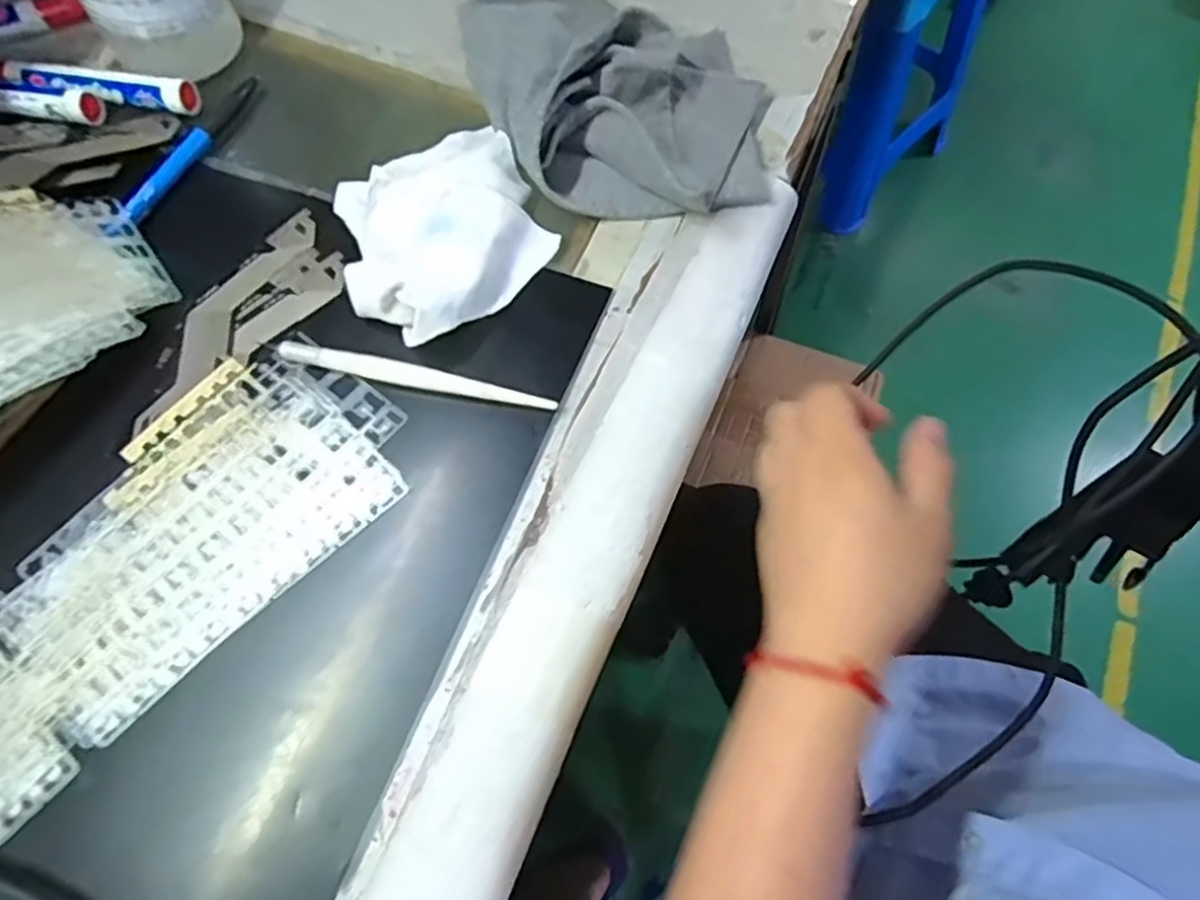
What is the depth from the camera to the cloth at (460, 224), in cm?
34.6
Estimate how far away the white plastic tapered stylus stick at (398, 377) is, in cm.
32.5
